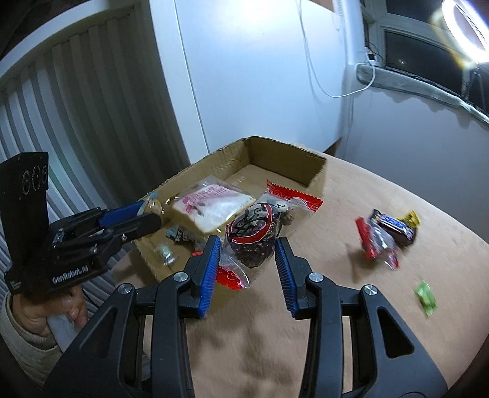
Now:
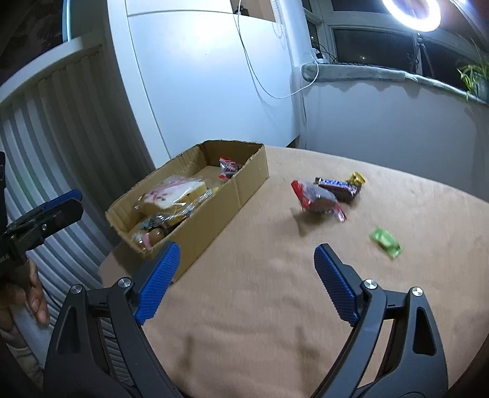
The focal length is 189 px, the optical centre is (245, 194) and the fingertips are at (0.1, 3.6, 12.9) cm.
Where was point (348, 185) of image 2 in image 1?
[406, 228]
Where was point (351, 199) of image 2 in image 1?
[406, 244]
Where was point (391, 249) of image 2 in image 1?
[428, 306]
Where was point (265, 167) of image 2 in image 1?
[322, 185]
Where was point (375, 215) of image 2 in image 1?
[422, 265]
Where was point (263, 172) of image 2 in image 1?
[320, 191]
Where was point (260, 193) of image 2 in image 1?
[314, 216]
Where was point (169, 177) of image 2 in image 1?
[207, 178]
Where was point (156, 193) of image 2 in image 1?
[192, 202]
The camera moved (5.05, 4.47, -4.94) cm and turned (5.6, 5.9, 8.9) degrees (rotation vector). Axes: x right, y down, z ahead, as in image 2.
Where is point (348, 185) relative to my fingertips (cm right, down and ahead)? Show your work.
Match in image 1: (406, 228)
Lens distortion: too large to triangulate
Depth by eye ~ 25.1 cm
Right of the camera ~ 15.5 cm
Down from the camera ~ -1.2 cm
Offset = (right, down, depth) - fingertips = (15.5, -1.2, 25.1) - (0.1, 3.6, 12.9) = (15.4, -4.8, 12.2) cm
Between the fingers? no
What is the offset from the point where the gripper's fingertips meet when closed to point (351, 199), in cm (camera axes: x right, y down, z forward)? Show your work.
Match in image 1: (406, 244)
Lens distortion: too large to triangulate
Depth by eye ~ 24.2 cm
Right of the camera ~ 15.3 cm
Down from the camera ~ 0.7 cm
Offset = (right, down, depth) - fingertips = (15.3, 0.7, 24.2) - (0.1, 3.6, 12.9) = (15.2, -2.9, 11.3) cm
Between the fingers? no
